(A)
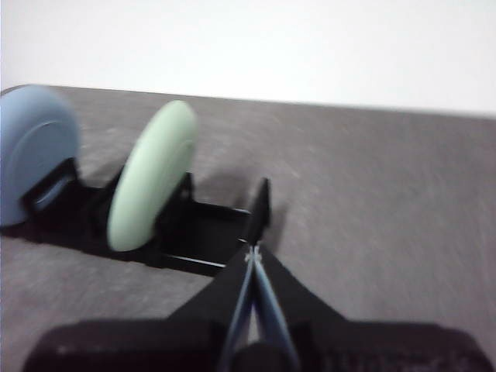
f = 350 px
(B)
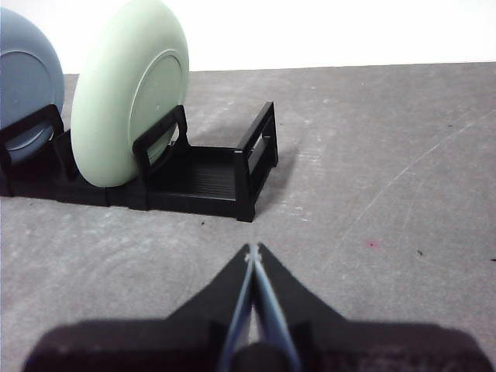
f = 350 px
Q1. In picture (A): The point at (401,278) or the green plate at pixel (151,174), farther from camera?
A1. point at (401,278)

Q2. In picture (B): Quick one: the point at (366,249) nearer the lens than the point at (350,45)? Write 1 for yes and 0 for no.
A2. 1

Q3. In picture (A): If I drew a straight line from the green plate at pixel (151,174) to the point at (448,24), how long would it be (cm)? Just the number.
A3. 64.2

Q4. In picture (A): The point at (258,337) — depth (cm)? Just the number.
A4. 35.1

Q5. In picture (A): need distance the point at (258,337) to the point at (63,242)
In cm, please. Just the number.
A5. 30.1

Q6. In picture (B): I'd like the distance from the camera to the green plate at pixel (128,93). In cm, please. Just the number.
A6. 30.2

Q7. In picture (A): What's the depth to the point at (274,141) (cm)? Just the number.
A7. 68.8

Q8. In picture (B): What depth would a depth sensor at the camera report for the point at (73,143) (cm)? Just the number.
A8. 29.5

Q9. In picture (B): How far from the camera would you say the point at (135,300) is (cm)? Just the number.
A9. 27.5

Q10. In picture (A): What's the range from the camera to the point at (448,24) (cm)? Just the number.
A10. 66.7

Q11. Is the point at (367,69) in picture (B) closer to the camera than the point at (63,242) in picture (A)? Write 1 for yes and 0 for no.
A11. 0

